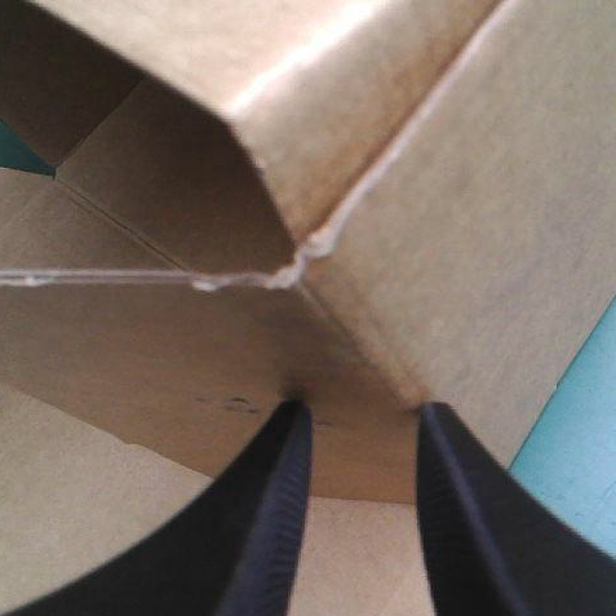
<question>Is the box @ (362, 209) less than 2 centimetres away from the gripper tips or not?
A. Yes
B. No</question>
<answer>B</answer>
